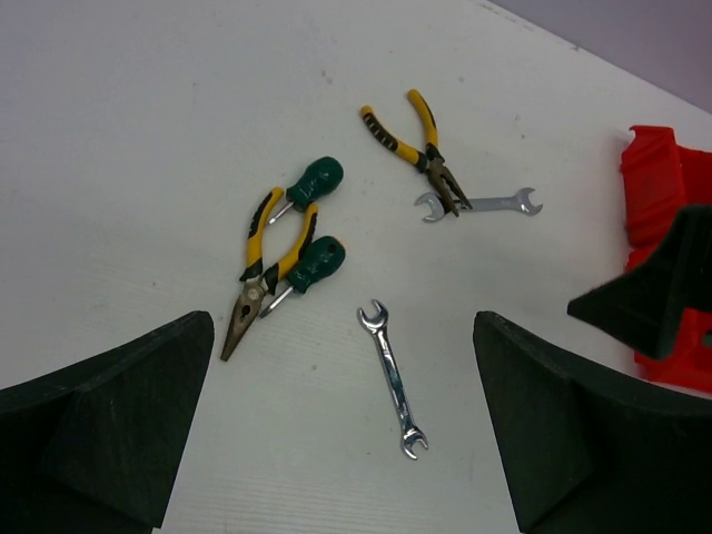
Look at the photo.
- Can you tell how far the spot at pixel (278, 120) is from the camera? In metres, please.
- 0.438 metres
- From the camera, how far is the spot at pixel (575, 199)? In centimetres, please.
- 55.3 centimetres
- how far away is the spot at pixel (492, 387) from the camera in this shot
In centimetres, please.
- 13.1 centimetres
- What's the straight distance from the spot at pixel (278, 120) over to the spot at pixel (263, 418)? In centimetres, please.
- 28.6 centimetres
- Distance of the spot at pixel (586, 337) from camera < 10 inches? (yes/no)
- No
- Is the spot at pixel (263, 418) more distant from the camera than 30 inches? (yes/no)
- No
